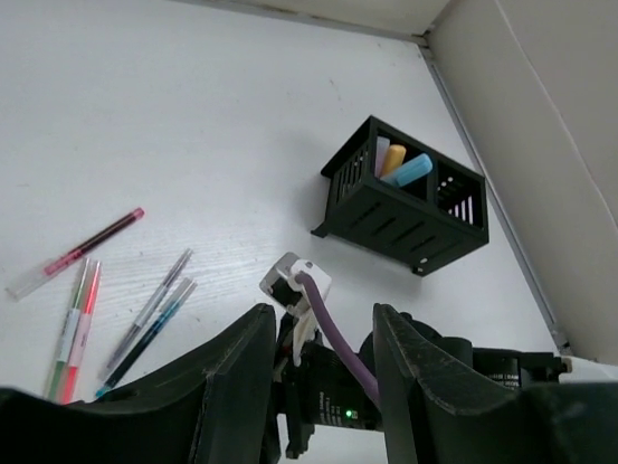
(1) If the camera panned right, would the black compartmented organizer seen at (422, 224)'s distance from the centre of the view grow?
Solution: no
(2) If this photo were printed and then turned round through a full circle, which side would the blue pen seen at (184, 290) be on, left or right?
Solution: left
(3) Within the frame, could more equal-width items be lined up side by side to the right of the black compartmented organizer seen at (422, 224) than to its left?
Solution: no
